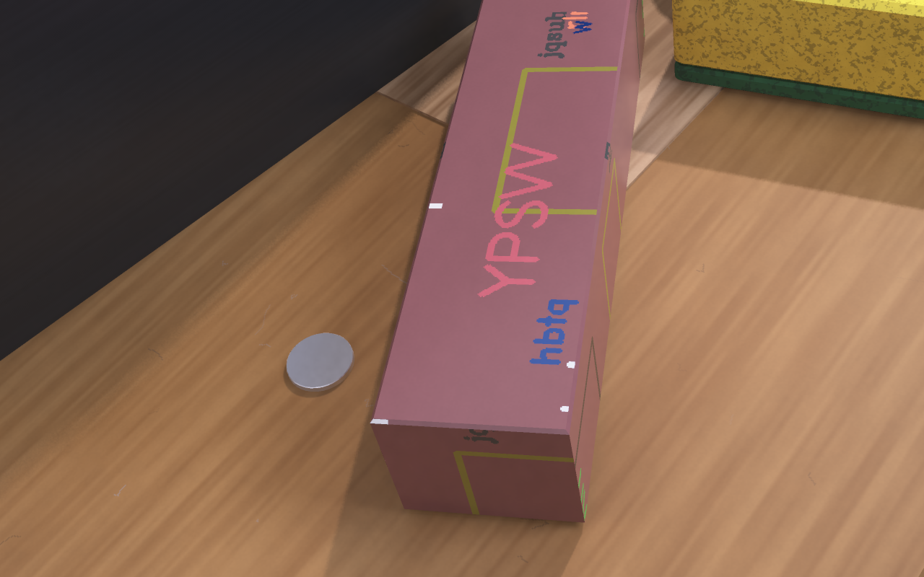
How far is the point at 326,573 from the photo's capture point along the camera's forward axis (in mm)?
283

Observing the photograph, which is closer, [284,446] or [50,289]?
[284,446]

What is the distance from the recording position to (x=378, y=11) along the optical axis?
0.377 metres

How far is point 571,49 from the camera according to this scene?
330 mm

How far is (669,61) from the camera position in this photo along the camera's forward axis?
1.245 ft

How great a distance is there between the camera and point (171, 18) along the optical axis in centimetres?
32.6

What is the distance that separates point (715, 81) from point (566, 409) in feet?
0.503

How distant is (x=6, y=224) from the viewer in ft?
1.058

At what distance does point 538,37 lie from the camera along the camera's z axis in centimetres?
33.6

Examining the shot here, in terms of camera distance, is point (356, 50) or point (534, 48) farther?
point (356, 50)

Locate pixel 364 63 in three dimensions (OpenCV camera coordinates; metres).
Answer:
(-0.031, -0.072, 0.384)

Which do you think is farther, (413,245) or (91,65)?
(413,245)

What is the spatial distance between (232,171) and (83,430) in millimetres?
92

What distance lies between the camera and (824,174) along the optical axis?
0.339m

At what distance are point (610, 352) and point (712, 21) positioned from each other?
4.24 inches

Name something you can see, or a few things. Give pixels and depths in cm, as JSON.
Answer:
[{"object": "coin", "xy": [320, 362], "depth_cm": 32.2}]

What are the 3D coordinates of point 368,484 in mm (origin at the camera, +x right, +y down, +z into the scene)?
(-23, 49, 297)

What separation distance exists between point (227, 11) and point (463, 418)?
5.86 inches
